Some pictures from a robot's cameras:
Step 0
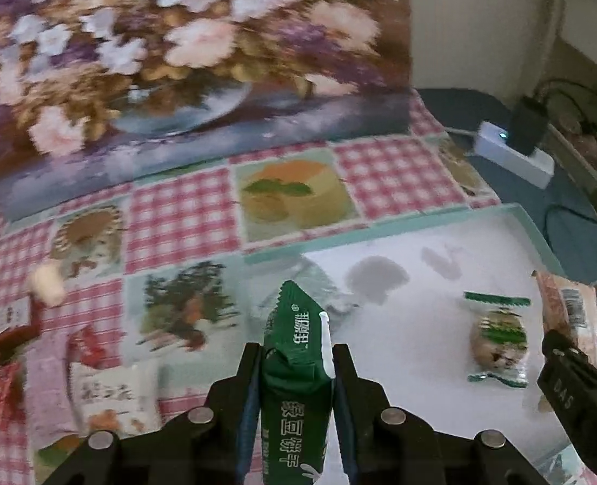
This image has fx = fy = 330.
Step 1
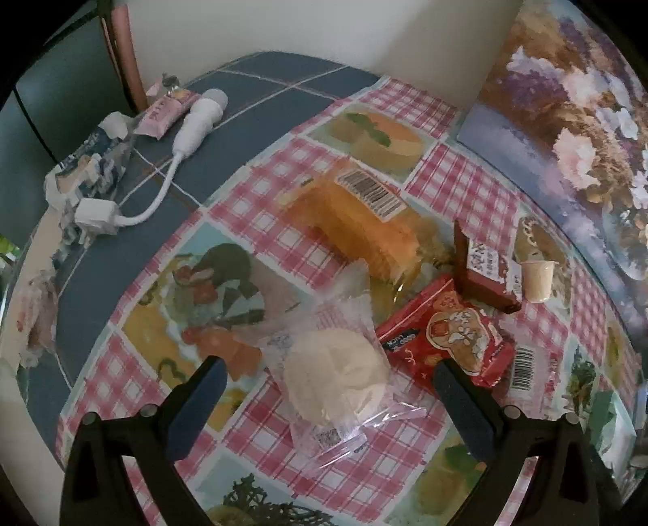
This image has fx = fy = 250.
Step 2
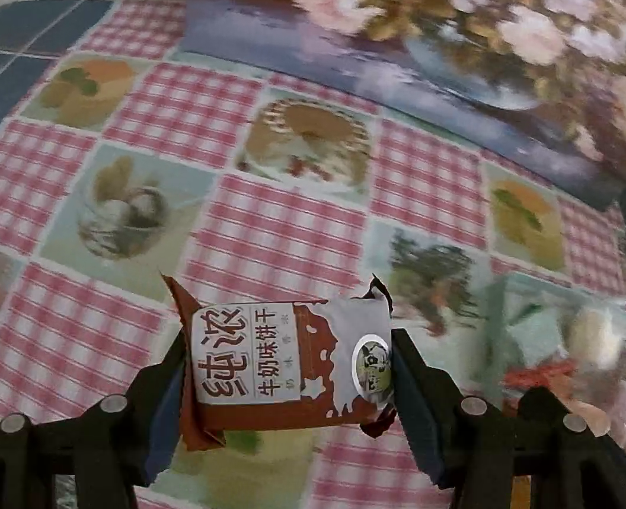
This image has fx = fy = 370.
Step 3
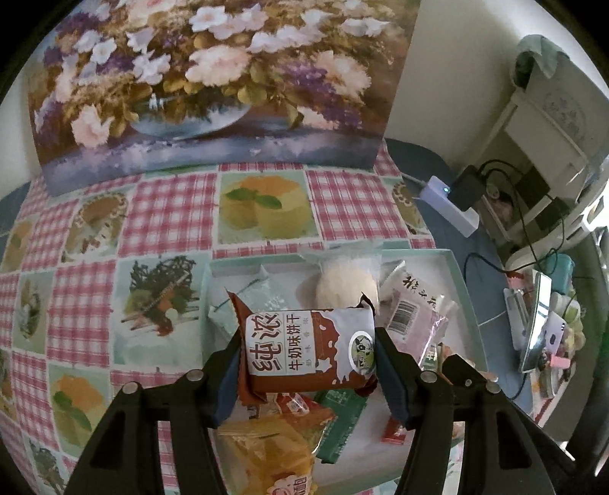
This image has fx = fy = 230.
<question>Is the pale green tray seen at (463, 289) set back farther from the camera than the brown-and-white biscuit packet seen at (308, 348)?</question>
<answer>Yes.</answer>
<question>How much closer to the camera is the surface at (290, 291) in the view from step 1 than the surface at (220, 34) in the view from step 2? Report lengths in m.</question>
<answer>0.160</answer>
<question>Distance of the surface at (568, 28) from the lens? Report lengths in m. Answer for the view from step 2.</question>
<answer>0.251</answer>
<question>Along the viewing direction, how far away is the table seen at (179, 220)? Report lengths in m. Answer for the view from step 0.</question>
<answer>0.340</answer>
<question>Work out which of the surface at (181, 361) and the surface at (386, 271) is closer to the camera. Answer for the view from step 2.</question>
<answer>surface at (181, 361)</answer>
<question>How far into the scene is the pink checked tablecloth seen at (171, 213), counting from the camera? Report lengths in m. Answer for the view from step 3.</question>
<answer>0.247</answer>
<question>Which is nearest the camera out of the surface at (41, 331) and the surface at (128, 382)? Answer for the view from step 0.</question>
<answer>surface at (128, 382)</answer>
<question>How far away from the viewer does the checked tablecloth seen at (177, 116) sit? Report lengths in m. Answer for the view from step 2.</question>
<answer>0.305</answer>
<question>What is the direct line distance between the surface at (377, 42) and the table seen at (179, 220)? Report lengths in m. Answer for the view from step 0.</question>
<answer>0.306</answer>
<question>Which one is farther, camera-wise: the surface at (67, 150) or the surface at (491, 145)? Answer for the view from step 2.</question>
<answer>surface at (491, 145)</answer>
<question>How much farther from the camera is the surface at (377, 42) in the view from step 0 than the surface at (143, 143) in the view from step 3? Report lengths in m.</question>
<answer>0.101</answer>
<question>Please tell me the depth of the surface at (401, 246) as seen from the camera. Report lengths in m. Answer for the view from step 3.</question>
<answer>0.292</answer>
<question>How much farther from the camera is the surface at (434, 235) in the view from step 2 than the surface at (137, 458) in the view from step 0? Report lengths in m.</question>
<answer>0.252</answer>
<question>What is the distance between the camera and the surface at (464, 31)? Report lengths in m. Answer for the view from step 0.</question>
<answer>0.420</answer>
